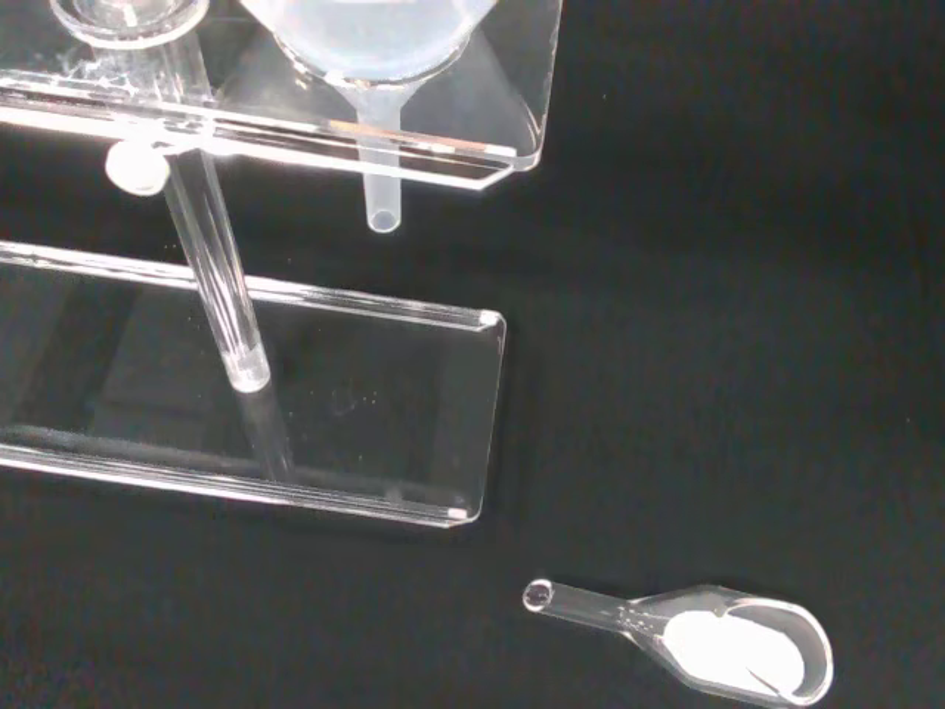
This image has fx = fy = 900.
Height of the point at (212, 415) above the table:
0.0 cm
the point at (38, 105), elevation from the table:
18.0 cm
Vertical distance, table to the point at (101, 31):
18.4 cm
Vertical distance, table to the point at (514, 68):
18.6 cm
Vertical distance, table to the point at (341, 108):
18.2 cm
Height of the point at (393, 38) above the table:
19.9 cm
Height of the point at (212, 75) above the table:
18.2 cm
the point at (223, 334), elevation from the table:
4.5 cm
